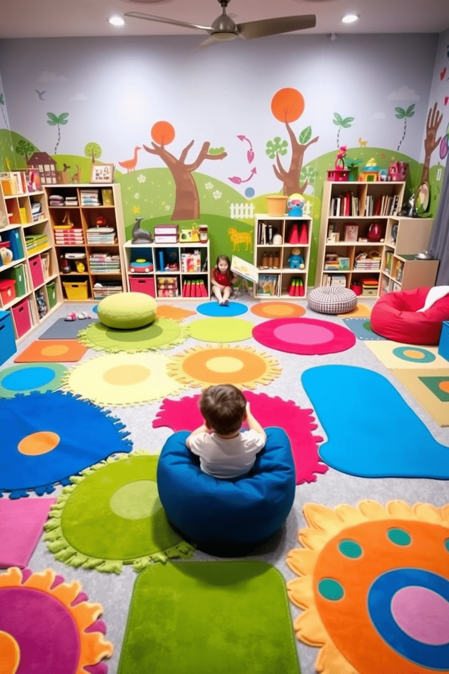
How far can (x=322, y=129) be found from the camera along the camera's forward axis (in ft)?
19.2

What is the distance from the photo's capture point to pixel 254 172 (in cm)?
604

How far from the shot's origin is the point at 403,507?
253 centimetres

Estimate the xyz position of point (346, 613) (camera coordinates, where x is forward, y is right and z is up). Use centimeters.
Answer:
(194, 55, -124)

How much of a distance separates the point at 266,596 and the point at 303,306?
4421 millimetres

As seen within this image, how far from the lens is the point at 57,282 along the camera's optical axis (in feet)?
20.1

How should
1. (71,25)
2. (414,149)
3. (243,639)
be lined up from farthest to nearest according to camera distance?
1. (414,149)
2. (71,25)
3. (243,639)

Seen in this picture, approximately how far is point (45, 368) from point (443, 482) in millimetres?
3537

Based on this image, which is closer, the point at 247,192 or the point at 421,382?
the point at 421,382

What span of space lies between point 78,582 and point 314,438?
1763 mm

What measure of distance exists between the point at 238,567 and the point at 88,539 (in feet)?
2.68

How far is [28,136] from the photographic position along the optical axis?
5828 mm

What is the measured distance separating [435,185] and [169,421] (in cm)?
462

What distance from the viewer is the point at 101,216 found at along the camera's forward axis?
6.16 meters

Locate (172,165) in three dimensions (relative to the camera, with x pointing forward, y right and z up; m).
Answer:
(5.97, -0.72, 2.37)

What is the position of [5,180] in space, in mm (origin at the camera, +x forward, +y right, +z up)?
(4820, -2437, 1736)

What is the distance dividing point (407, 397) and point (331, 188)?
339 centimetres

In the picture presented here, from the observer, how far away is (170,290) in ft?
20.7

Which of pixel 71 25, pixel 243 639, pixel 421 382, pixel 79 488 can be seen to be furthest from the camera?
pixel 71 25

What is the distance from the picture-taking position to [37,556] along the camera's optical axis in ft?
7.37

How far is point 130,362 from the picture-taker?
14.3 ft

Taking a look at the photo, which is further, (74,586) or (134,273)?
(134,273)

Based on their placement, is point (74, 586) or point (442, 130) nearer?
point (74, 586)
